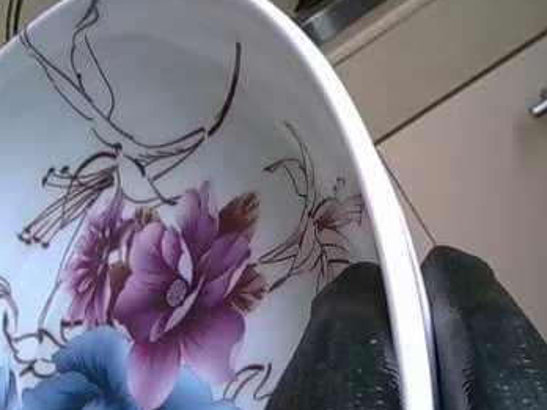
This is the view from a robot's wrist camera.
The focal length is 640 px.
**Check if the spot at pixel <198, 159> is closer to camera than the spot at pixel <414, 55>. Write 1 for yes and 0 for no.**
1

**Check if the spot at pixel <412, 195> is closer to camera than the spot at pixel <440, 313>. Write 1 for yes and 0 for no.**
0

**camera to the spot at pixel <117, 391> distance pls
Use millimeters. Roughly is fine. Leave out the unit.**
141

